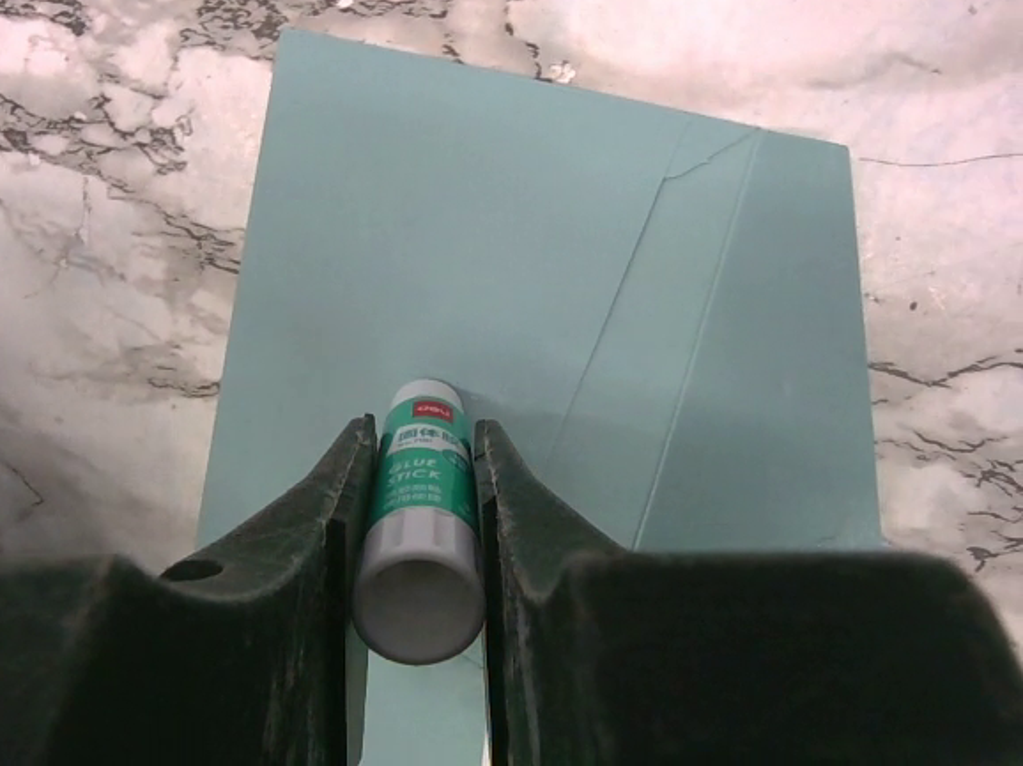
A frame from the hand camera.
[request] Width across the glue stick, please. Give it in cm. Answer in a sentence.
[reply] The real-world width of the glue stick is close to 1.7 cm.
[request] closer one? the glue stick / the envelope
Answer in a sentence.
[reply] Checking the glue stick against the envelope, the one with less depth is the glue stick.
